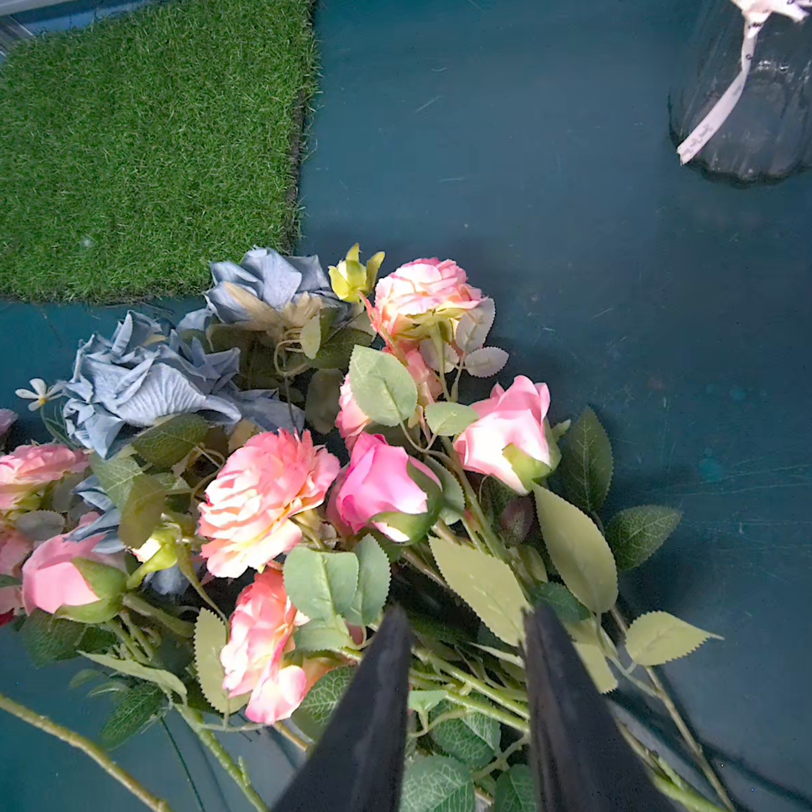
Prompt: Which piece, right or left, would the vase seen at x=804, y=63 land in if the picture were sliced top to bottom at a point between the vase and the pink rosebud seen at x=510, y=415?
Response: Right.

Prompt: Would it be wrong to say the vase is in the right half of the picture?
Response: No.

